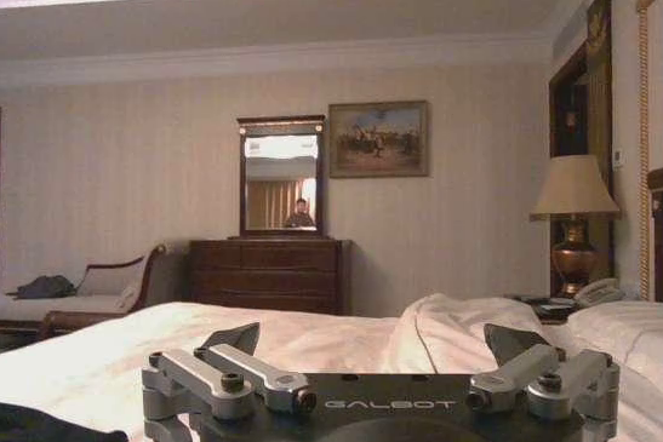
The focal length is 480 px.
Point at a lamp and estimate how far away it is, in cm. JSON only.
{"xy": [572, 195], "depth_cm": 215.9}
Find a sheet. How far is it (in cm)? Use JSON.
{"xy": [80, 377], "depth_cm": 100.7}
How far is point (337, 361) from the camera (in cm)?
111.6
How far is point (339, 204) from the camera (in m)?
3.661
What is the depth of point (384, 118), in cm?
361.8
